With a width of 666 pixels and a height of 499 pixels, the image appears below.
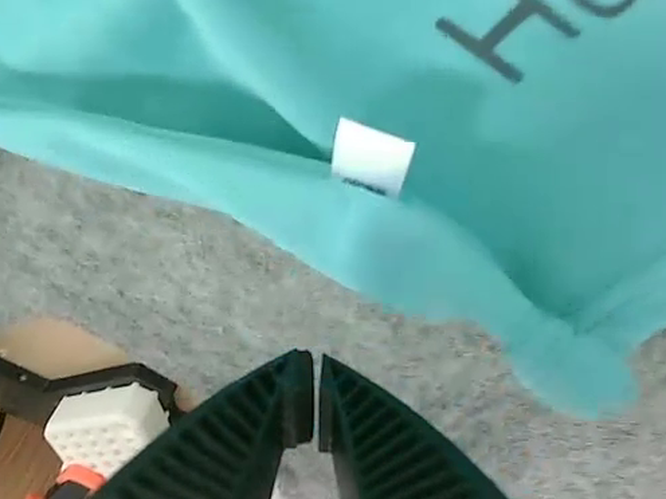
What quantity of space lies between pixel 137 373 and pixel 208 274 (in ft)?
0.25

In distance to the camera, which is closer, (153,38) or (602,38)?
(602,38)

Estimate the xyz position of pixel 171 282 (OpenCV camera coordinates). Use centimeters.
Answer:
(-4.8, 1.0, 18.2)

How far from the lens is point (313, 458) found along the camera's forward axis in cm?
22.2

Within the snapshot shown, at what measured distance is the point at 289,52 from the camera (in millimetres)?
114

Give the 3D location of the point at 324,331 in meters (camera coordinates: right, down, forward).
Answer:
(-0.003, 0.024, 0.178)

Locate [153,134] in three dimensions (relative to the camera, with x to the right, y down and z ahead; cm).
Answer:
(-3.6, -2.3, 12.3)

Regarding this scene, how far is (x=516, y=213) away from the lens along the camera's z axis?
12.9cm

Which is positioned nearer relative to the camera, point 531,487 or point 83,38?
point 83,38

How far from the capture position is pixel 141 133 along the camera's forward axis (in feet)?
0.40

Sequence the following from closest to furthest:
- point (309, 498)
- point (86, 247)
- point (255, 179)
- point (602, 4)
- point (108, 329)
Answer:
point (602, 4) < point (255, 179) < point (86, 247) < point (108, 329) < point (309, 498)

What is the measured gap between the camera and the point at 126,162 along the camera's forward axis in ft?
0.42

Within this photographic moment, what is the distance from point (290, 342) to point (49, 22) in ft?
0.34

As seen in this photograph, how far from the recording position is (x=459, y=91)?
11.4 cm

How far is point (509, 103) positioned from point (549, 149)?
0.042 ft

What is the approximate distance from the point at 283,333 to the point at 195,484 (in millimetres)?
94

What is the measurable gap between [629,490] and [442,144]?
0.15m

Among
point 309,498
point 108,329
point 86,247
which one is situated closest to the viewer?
point 86,247

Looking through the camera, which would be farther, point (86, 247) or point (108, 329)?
point (108, 329)

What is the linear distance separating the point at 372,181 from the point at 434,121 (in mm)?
18

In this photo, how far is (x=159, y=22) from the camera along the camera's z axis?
0.12 m

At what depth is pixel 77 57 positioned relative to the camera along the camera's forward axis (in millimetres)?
127

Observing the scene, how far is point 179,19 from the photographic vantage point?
11.8cm
